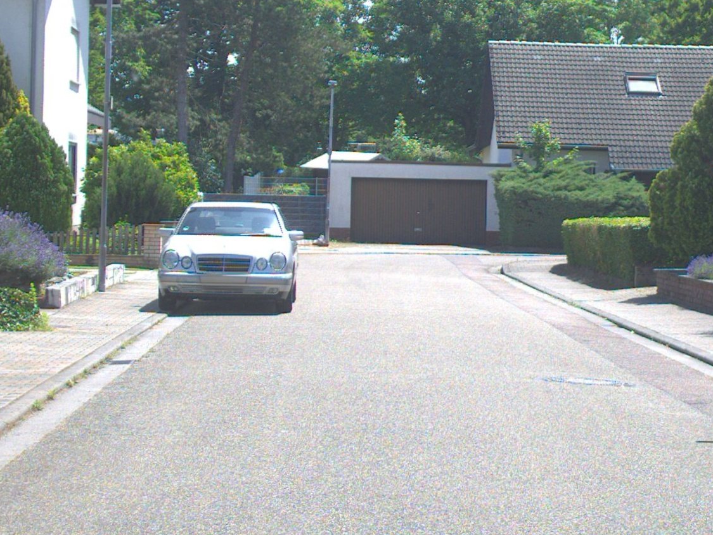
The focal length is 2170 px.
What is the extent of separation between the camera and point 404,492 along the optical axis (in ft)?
35.9

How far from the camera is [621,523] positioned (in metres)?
9.98

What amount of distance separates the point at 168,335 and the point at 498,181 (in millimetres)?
49390

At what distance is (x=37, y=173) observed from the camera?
4332cm

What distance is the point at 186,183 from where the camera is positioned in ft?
166

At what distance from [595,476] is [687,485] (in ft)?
1.64

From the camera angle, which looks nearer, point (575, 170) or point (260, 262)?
point (260, 262)

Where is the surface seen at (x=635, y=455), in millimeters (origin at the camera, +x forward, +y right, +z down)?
(12770, 1642, 1099)

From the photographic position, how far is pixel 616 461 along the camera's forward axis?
12412 mm

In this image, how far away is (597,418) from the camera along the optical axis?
1488cm

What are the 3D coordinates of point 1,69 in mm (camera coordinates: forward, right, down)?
(46586, -7572, -4207)

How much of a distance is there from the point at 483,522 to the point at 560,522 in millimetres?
349

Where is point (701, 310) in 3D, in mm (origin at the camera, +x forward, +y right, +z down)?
(30324, 4833, 594)

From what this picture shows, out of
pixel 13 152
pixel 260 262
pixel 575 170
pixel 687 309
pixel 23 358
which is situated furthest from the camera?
pixel 575 170

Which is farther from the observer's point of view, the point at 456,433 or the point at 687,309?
the point at 687,309

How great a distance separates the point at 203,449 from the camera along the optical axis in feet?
42.0

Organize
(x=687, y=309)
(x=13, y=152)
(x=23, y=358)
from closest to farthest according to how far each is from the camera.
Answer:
(x=23, y=358), (x=687, y=309), (x=13, y=152)

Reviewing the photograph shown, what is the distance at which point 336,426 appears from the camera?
1397cm

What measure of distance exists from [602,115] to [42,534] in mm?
62278

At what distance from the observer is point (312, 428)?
1390 cm

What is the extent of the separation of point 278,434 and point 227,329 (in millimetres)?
9812

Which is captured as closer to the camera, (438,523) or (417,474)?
(438,523)

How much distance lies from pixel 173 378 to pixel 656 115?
54.8 m
